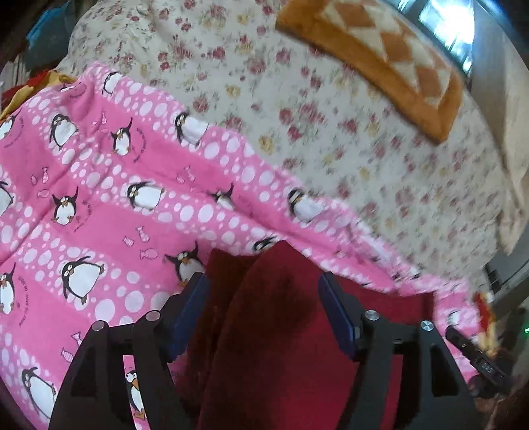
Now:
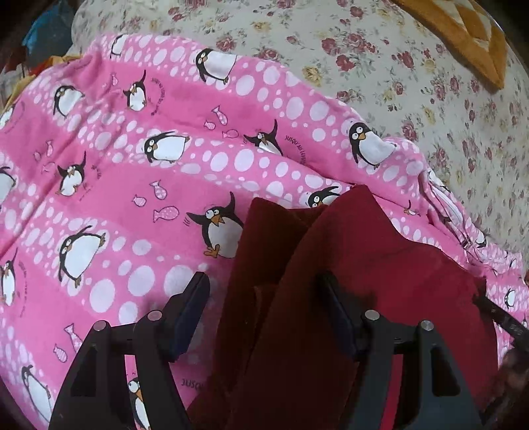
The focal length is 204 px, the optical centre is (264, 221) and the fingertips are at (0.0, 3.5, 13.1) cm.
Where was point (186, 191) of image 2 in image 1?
[163, 236]
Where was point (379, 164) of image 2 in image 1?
[311, 220]
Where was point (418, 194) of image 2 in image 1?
[347, 240]
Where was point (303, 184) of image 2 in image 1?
[250, 234]
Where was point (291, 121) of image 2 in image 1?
[244, 185]
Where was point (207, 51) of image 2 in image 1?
[185, 115]
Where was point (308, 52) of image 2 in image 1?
[267, 122]
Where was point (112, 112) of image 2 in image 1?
[101, 153]
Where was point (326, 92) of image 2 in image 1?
[274, 161]
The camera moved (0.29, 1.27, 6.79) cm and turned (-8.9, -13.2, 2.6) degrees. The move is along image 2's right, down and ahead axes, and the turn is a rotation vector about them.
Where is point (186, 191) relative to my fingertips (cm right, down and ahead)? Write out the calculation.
Same point in image 1: (163, 236)
Lens distortion: too large to triangulate
Estimated depth: about 16.5 cm
Right of the camera: about -6.7 cm
Down from the camera: about -2.6 cm
Offset = (right, down, depth) - fingertips = (-6.7, -2.6, 16.5) - (0.0, 3.5, 13.1) = (-6.7, -6.1, 3.4) cm
Between the fingers? no
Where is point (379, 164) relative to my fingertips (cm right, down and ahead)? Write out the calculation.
Same point in image 1: (311, 220)
Lens distortion: too large to triangulate
Estimated depth: about 18.9 cm
Right of the camera: about 12.4 cm
Down from the camera: about -6.2 cm
Offset = (right, down, depth) - fingertips = (12.4, -6.2, 18.9) - (0.0, 3.5, 13.1) = (12.4, -9.7, 5.8) cm
Between the fingers? no
